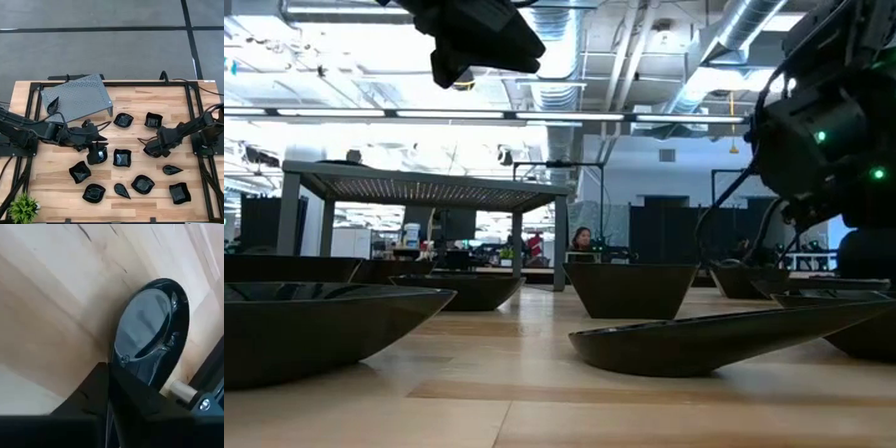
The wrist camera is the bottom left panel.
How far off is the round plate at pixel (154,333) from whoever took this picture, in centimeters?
Approximately 12.4 cm.

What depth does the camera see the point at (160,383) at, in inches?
5.5 in, roughly.

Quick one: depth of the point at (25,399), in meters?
Around 0.100 m.

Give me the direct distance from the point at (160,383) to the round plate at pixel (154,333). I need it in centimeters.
That's roughly 3.6 cm.

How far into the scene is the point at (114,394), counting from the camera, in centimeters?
The point at (114,394) sits about 9.0 cm away.

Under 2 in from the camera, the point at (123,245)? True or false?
false

